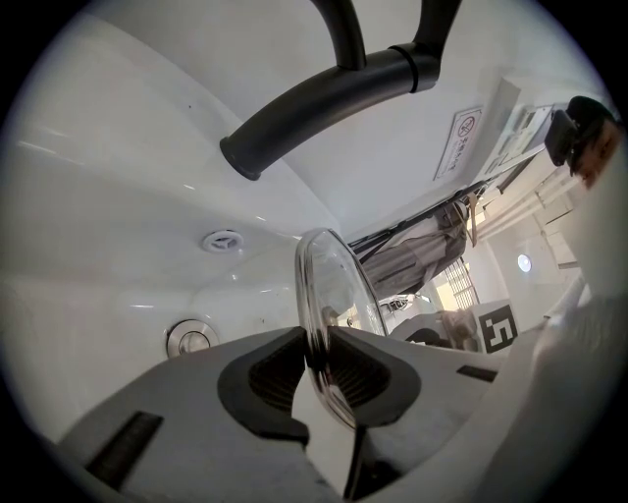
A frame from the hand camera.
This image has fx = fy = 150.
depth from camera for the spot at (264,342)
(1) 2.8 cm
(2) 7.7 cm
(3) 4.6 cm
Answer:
2
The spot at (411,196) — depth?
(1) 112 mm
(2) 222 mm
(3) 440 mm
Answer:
3
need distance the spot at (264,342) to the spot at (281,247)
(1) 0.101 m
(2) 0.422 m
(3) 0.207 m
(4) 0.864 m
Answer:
1
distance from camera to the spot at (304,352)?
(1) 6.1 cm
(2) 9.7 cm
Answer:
2
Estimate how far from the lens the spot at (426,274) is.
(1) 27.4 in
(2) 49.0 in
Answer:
1
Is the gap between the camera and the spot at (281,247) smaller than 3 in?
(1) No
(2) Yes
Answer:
1
